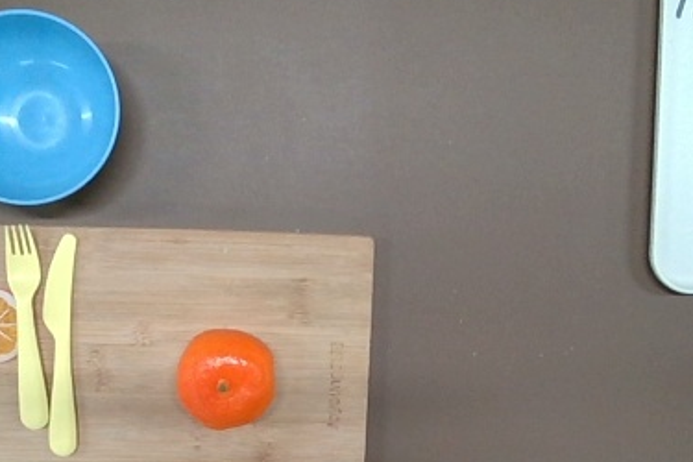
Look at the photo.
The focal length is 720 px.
Would the test x < width / 2 evaluate to true for the orange at (228, 366)?
Answer: yes
After rotating this photo by 180 degrees, is the orange at (228, 366) to the left or right of the pale yellow fork at (23, 259)?
Answer: left
Which half of the picture would contain the pale yellow fork at (23, 259), left or right, after a flip that keeps the left and right edges where they are?
Answer: left
Zoomed in at the top of this image and scrolling down, which of the pale yellow fork at (23, 259) or the orange at (228, 366) comes into view first?
Answer: the pale yellow fork
